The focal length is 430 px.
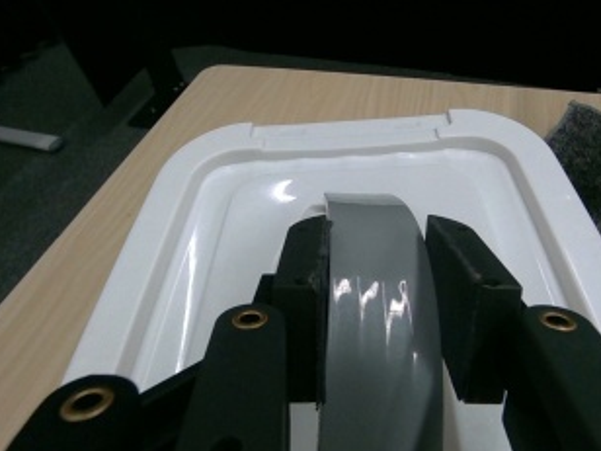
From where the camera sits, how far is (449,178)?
16.4 cm

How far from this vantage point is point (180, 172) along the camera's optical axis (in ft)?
0.605

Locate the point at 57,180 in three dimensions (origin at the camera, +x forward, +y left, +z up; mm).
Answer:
(1565, 849, 158)

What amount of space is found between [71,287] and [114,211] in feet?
0.283

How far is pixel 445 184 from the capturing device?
0.530ft

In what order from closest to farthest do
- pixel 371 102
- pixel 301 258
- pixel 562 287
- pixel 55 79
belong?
pixel 301 258
pixel 562 287
pixel 371 102
pixel 55 79

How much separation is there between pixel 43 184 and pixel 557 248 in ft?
5.732

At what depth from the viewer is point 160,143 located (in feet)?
1.616

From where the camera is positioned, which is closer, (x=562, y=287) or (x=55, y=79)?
(x=562, y=287)

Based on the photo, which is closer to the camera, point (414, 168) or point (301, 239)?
point (301, 239)

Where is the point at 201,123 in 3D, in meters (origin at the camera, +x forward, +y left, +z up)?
(0.505, 0.113, 0.118)

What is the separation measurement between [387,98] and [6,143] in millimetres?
1793

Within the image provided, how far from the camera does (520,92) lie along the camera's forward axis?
463 mm

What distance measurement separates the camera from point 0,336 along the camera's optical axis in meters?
0.356

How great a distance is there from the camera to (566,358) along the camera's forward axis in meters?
0.057

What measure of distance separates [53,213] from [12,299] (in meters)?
1.222

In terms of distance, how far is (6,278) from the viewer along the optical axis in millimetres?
1313
